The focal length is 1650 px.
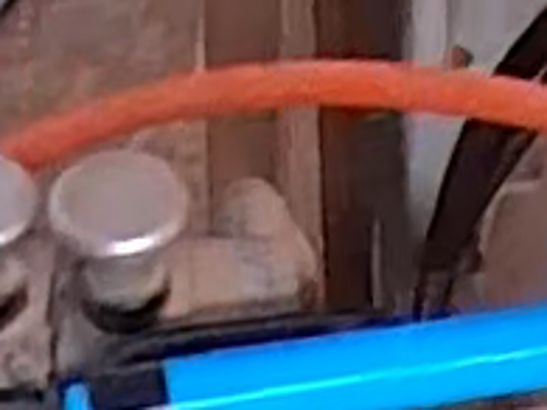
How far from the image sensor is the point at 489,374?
23.5cm

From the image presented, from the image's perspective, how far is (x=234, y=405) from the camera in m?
0.228

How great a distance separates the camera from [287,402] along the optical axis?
0.230 meters

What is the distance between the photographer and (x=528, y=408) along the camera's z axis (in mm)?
235

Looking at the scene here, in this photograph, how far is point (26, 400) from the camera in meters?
0.235

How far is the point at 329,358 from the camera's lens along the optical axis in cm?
22.9

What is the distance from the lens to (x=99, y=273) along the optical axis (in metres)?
0.237
